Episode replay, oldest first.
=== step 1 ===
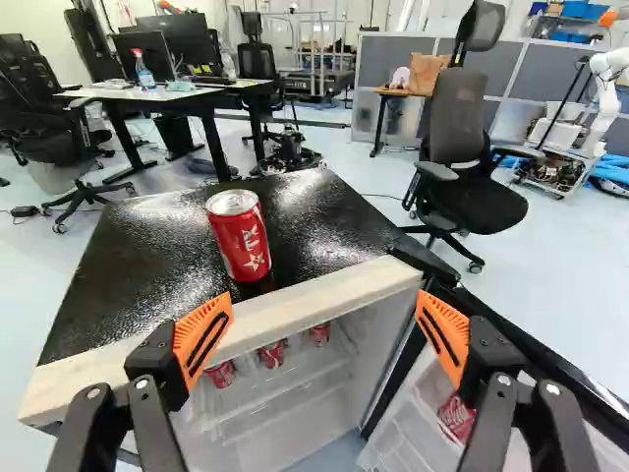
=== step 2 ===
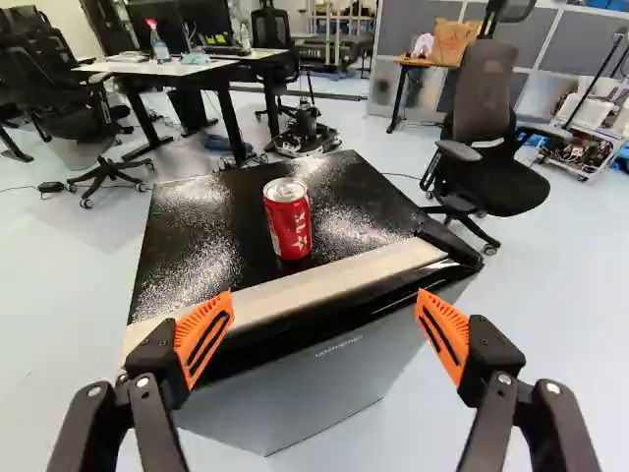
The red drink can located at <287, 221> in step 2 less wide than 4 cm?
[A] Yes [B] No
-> B
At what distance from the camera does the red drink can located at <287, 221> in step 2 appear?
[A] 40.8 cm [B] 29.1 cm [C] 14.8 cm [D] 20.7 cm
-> B
